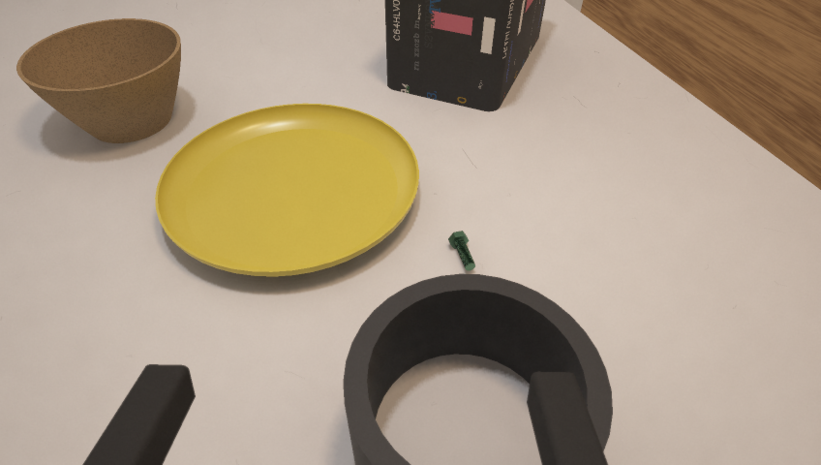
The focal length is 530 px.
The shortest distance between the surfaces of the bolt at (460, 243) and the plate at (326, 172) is 2.7 cm.
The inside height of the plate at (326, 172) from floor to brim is 1.2 cm.
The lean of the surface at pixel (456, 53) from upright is 0 degrees.
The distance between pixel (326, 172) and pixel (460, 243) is 10.1 cm.
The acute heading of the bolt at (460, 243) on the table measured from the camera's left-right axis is 76 degrees.
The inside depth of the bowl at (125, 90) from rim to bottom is 4.7 cm.
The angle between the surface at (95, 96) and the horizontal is 75 degrees.
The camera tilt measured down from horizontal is 46 degrees.
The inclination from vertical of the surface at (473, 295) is 0 degrees.
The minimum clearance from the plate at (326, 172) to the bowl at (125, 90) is 3.5 cm.
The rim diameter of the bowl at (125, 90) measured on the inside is 9.2 cm.
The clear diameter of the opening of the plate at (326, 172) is 14.8 cm.
